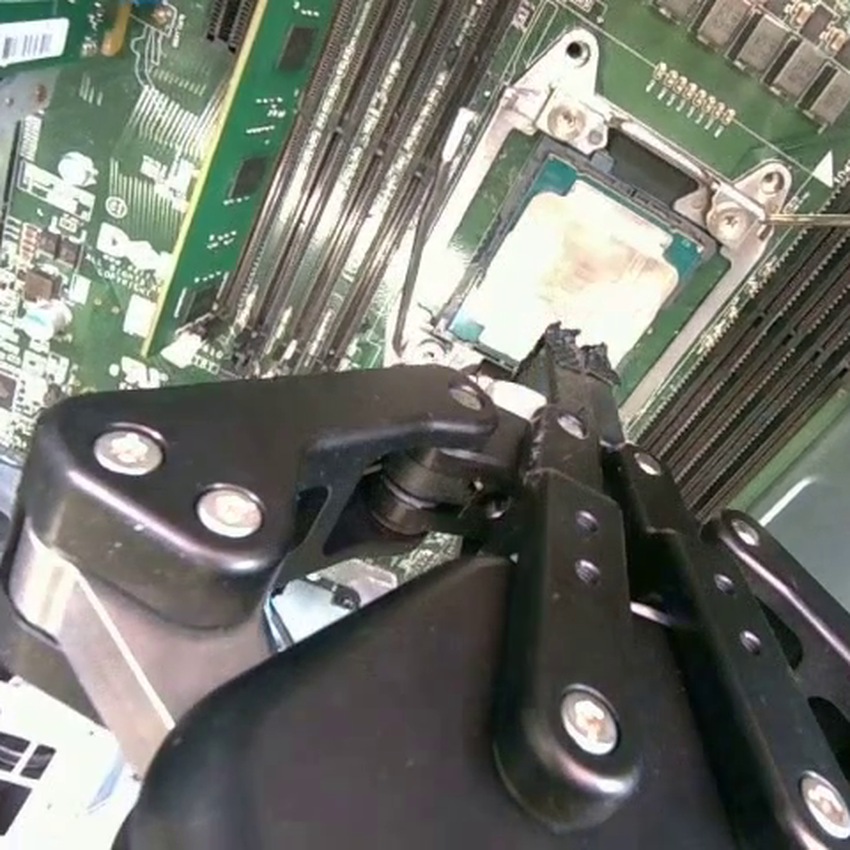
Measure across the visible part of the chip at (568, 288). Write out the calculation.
Physical size ≈ 4.3 cm
Endpoints: (501, 245), (640, 335)
Size in the image = √((640 - 501)² + (335 - 245)²) = 166 px
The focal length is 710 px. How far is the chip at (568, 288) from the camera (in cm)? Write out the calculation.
Distance = focal length · physical size / size in the image = 710 · 4.3 / 166 = 18.4 cm
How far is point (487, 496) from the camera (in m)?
0.114
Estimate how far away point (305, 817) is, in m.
0.050
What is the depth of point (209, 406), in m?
0.081
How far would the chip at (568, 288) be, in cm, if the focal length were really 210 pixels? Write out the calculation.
Distance = focal length · physical size / size in the image = 210 · 4.3 / 166 = 5.4 cm
